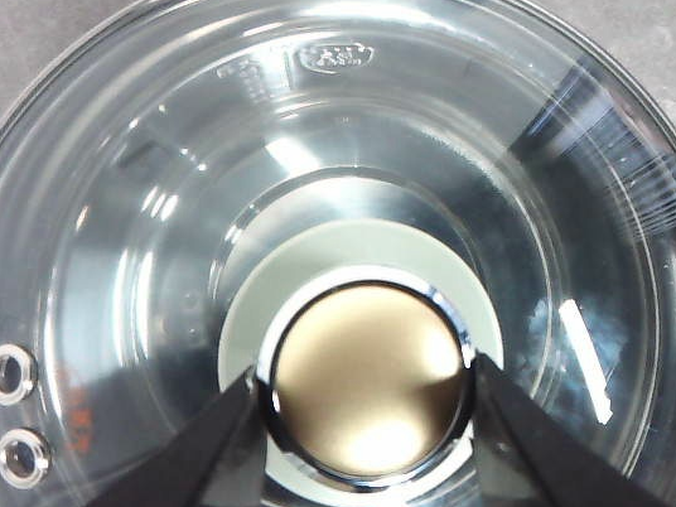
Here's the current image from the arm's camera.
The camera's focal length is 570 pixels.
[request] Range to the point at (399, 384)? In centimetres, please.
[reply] Approx. 9.5 centimetres.
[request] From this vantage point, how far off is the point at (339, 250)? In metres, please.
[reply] Approx. 0.120 metres.
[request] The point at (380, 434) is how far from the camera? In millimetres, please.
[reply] Approx. 94 millimetres.
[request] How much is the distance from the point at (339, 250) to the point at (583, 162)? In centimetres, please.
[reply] Approx. 11.5 centimetres.
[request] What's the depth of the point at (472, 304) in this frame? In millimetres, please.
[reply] Approx. 132 millimetres.
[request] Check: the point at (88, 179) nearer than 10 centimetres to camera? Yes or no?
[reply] No.
